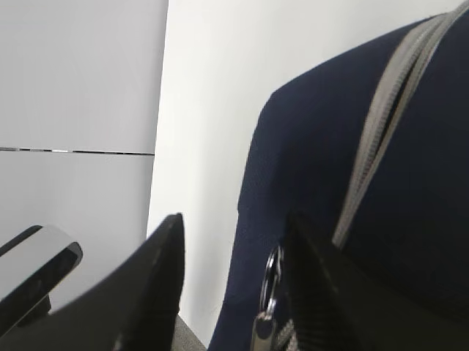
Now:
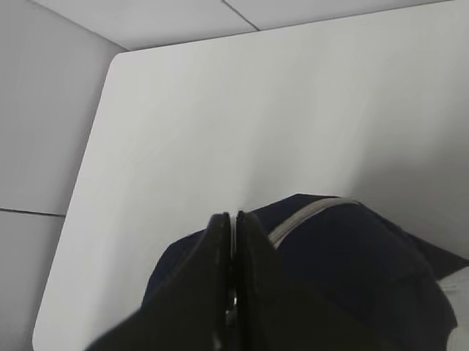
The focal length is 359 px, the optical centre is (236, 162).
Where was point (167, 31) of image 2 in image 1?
out of view
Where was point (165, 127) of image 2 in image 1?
[236, 41]
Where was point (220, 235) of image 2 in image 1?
on the gripper
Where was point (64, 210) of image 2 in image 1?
[152, 150]
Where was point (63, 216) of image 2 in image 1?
[152, 154]
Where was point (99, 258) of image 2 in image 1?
[190, 186]
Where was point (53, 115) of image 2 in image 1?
[126, 54]
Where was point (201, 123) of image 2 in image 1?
[275, 24]
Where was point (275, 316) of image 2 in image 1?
on the gripper
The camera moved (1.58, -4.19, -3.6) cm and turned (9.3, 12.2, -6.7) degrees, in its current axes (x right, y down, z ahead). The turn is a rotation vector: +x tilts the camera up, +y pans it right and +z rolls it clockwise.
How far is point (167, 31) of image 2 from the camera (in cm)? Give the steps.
Same point in image 1: out of view, so can't triangulate
Depth: about 60.9 cm
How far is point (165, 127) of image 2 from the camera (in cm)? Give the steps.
Same point in image 1: (236, 41)
Lens distortion: small
Without the rotation = (236, 41) rotated by (-9.3, -12.2, 6.7) degrees = (171, 98)
Disparity in y = 98 - 127 = -29 px
Pixels from centre = 98 - 162 = -64 px
Depth = (focal length * move down - pixels from centre * move ahead) / disparity = (359 * (-4.19) - (-64) * (-3.6)) / (-29) = (-1504.21 - 230.4) / (-29) = -1734.61 / (-29) = 59.8 cm
